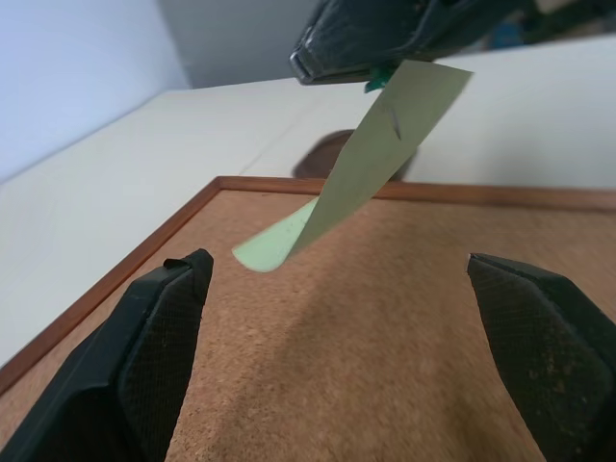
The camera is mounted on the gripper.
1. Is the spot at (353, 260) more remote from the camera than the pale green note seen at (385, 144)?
Yes.
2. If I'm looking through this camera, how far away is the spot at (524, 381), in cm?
7.6 centimetres.
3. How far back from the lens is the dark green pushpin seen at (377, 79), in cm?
8.2 centimetres.
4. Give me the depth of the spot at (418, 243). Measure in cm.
20.4 centimetres.
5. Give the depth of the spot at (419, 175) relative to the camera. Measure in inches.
10.6 inches.
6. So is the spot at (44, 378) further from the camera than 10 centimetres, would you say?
Yes.
